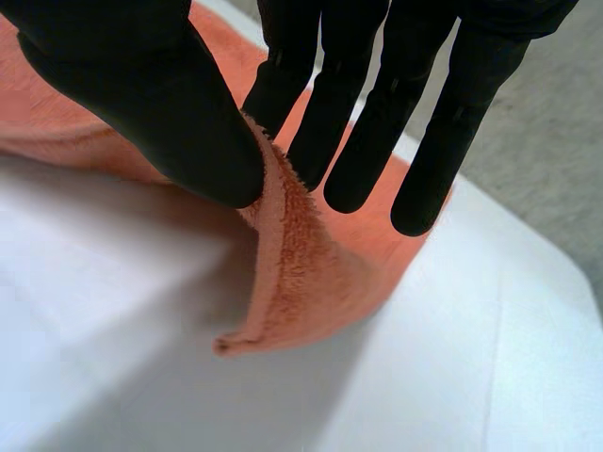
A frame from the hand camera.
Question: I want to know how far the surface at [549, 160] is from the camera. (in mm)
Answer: The camera is 472 millimeters from the surface at [549, 160].

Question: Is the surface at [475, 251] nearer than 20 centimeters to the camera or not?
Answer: No

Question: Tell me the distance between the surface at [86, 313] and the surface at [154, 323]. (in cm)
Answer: The distance is about 2.5 centimeters.

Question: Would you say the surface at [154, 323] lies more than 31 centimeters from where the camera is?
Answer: No

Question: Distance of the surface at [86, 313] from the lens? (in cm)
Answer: Close to 13.8 centimeters.

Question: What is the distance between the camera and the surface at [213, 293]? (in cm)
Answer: About 17.0 centimeters.

